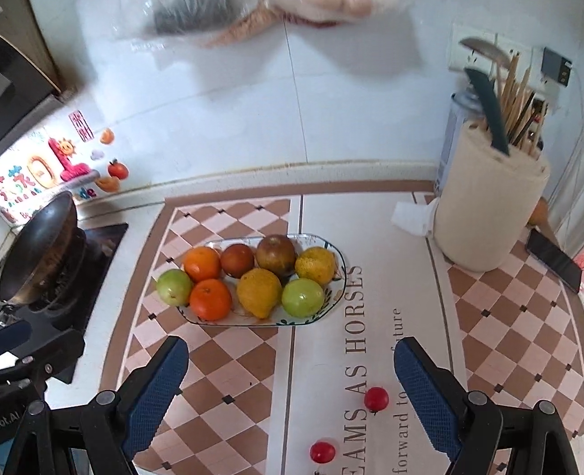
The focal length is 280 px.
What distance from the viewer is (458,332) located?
0.334 m

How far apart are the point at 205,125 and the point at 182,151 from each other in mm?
86

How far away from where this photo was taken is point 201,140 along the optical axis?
0.513 metres

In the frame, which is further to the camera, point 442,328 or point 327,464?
point 442,328

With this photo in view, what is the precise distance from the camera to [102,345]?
1.308ft

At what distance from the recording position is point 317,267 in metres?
0.374

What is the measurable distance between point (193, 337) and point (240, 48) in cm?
46.4

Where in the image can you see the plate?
[335,252]

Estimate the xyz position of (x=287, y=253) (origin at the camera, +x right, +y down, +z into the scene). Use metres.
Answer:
(-0.007, 0.023, 0.398)

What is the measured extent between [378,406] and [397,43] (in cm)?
51.9

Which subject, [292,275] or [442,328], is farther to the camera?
[292,275]

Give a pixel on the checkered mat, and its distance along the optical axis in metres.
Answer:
(211, 380), 0.345 metres

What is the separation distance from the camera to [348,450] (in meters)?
0.261

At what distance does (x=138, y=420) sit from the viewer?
0.062m

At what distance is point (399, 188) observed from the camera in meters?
0.534

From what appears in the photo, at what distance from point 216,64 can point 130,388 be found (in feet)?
1.543

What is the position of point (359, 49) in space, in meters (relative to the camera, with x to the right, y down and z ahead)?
(0.106, -0.300, 0.360)

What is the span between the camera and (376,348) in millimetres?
344

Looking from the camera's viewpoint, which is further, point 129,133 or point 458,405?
point 129,133
